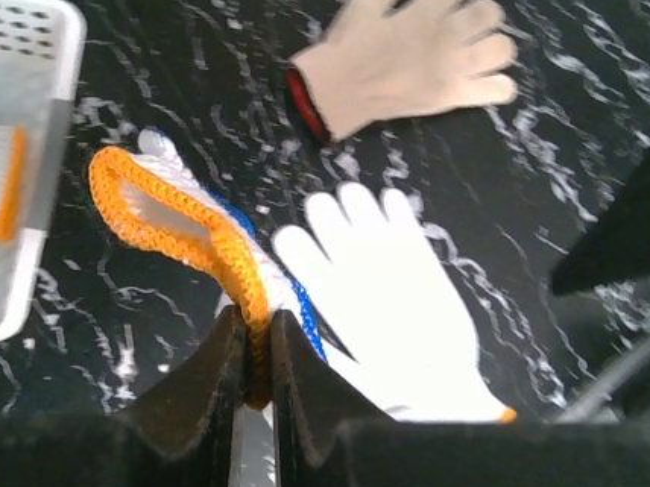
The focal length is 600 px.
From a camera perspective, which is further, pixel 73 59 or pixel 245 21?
pixel 245 21

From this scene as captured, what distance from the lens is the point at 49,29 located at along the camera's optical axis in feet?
1.20

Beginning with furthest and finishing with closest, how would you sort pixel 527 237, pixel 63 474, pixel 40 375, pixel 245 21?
1. pixel 527 237
2. pixel 245 21
3. pixel 40 375
4. pixel 63 474

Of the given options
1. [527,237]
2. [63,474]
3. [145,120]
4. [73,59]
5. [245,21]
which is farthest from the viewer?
[527,237]

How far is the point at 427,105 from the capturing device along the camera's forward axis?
0.49 metres

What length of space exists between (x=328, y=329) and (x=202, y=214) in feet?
1.04

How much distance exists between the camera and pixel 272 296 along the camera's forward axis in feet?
0.46

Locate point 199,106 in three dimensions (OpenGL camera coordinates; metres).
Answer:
(-0.096, 0.104, -0.448)

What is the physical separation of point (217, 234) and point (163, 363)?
294 mm

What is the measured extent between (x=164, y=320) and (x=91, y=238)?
77 millimetres

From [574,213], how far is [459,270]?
0.13 metres

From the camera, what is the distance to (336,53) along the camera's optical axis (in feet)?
1.56

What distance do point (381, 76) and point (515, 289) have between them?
0.20m

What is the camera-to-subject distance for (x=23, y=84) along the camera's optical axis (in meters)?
0.40

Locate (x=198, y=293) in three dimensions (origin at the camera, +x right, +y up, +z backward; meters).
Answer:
(-0.091, -0.036, -0.420)

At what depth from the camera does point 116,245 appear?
0.41 m

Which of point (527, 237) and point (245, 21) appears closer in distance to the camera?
point (245, 21)

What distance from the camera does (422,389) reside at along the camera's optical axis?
1.480 ft

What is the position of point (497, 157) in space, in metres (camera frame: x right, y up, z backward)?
(0.145, 0.074, -0.524)

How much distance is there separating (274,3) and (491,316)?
1.013 feet

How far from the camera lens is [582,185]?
0.55 m

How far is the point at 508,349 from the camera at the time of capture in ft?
1.61
